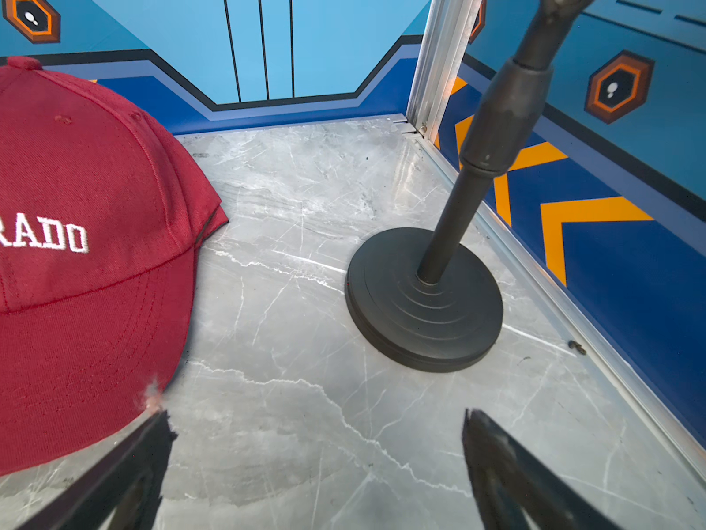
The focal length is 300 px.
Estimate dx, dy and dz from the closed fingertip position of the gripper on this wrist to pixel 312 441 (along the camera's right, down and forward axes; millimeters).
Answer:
(-13, 45, 74)

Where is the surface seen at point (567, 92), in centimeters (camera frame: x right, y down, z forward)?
(19.3, -14.8, 29.6)

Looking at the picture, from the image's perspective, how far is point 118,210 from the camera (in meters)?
0.17

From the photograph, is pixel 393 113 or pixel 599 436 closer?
pixel 599 436

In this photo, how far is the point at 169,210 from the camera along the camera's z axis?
19.9cm

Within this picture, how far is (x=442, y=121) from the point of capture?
460 millimetres

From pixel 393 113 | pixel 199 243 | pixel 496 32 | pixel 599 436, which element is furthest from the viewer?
pixel 393 113

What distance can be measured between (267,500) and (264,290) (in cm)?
12.3

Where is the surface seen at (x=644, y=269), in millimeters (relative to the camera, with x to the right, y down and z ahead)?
(228, 3, 266)

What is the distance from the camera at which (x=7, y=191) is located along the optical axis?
13.1 cm

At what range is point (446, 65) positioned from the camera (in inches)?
16.34

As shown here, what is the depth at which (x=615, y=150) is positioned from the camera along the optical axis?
270 mm

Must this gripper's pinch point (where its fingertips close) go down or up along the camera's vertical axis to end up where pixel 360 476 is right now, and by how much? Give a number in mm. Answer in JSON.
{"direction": "down", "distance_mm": 57}

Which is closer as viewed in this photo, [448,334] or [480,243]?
[448,334]

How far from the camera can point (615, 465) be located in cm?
18.9

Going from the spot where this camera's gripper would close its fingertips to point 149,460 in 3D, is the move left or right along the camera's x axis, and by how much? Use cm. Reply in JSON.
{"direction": "left", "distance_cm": 4.6}

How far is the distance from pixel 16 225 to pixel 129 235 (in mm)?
52

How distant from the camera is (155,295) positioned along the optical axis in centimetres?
18.3

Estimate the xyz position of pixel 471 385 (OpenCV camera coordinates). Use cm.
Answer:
(7.5, 7.2, 20.4)

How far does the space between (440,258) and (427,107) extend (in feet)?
1.09

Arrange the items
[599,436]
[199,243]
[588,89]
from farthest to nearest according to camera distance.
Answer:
[588,89]
[199,243]
[599,436]

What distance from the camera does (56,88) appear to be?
0.16 metres

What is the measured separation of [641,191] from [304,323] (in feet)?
0.91

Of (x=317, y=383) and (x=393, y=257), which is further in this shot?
(x=393, y=257)

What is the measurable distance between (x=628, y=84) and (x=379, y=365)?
10.94 inches

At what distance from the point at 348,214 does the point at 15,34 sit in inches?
14.91

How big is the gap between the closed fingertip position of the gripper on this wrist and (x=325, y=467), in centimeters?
8.7
